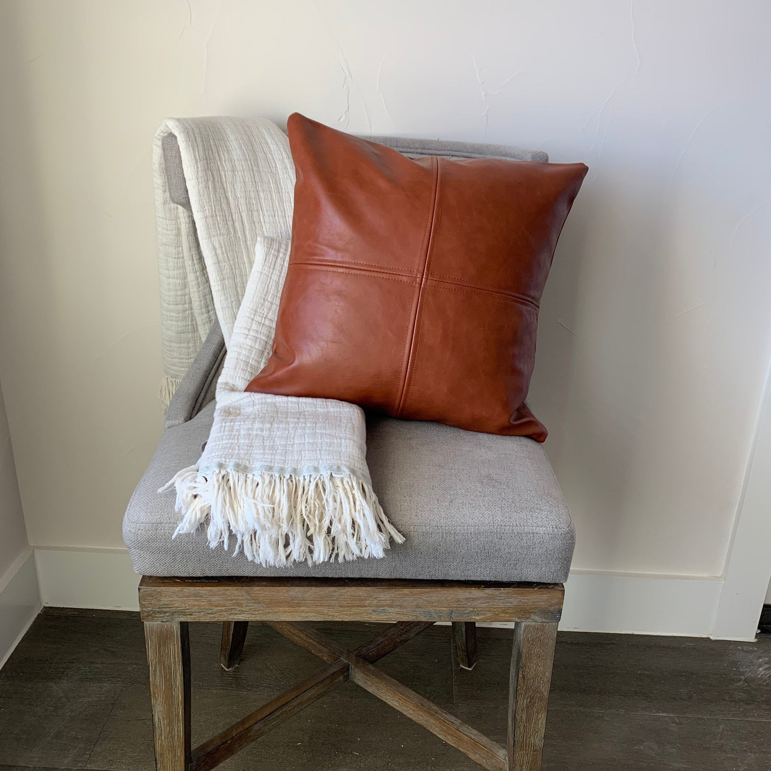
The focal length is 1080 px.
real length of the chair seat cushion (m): 0.51
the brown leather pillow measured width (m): 0.46
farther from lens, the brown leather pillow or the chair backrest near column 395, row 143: chair backrest
